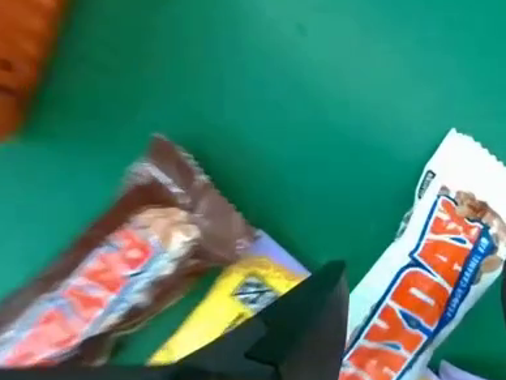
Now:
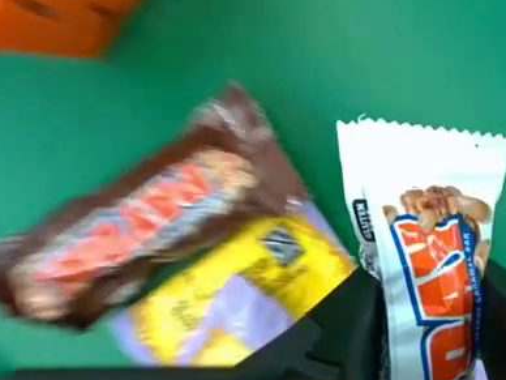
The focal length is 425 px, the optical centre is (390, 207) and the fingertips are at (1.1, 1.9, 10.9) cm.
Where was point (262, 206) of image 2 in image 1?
[211, 257]
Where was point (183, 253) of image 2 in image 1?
[138, 323]
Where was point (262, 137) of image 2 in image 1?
[198, 185]
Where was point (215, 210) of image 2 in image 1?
[161, 272]
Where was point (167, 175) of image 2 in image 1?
[106, 246]
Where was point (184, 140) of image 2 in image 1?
[116, 206]
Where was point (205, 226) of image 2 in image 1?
[154, 290]
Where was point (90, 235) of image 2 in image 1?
[35, 325]
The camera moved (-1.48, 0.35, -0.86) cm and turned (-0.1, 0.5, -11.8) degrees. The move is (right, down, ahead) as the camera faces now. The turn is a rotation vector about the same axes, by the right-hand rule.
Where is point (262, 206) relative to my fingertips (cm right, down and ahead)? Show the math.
Match in image 1: (211, 257)
Lens distortion: small
Corrected for the turn = (211, 257) rotated by (0.1, -0.5, 11.8) degrees = (200, 218)
Disparity in x = 200 - 262 = -62 px
Pixels from centre = 200 - 390 = -190 px
Depth = (focal length · move right - pixels from centre · move ahead) / disparity = (425 · (-1.48) - (-190) · (-0.86)) / (-62) = (-629 - 163.4) / (-62) = -792.4 / (-62) = 12.8 cm
Right of the camera = (x - centre x) · depth / focal length = (262 - 390) · 12.8 / 425 = -3.9 cm
Down from the camera = (y - centre y) · depth / focal length = (206 - 207) · 12.8 / 425 = 0.0 cm
From the fingertips = (right, down, depth) - fingertips = (-3.9, 0.0, 12.8) - (1.1, 1.9, 10.9) = (-5.0, -1.9, 1.9) cm
Between the fingers? no
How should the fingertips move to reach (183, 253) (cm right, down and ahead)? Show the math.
Match in image 1: (138, 323)
Lens distortion: small
Corrected for the turn = (138, 323) rotated by (0.1, -0.5, 11.8) degrees = (115, 268)
Disparity in x = 115 - 183 = -68 px
Pixels from centre = 115 - 390 = -275 px
Depth = (focal length · move right - pixels from centre · move ahead) / disparity = (425 · (-1.48) - (-275) · (-0.86)) / (-68) = (-629 - 236.5) / (-68) = -865.5 / (-68) = 12.7 cm
Right of the camera = (x - centre x) · depth / focal length = (183 - 390) · 12.7 / 425 = -6.2 cm
Down from the camera = (y - centre y) · depth / focal length = (253 - 207) · 12.7 / 425 = 1.4 cm
From the fingertips = (right, down, depth) - fingertips = (-6.2, 1.4, 12.7) - (1.1, 1.9, 10.9) = (-7.3, -0.5, 1.8) cm
Between the fingers? no
